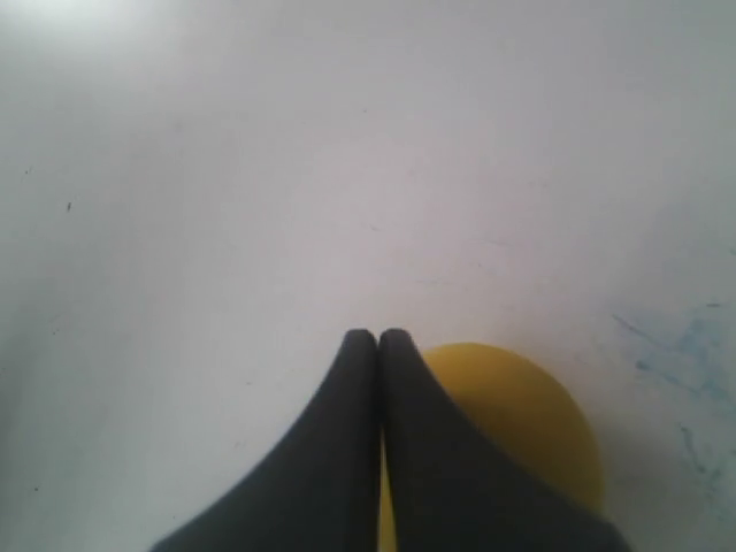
Q: Say which is more distant from the camera: the surface at (x=623, y=522) or the surface at (x=199, y=24). Tell me briefly.
A: The surface at (x=199, y=24) lies farther out.
Q: What distance separates the surface at (x=722, y=434) from the camera? Give it in cm. Tell me briefly.
A: Roughly 14.2 centimetres.
Q: In this image, which is closer: the surface at (x=119, y=229) or the surface at (x=641, y=362)? Tell me briefly.
A: That would be the surface at (x=641, y=362).
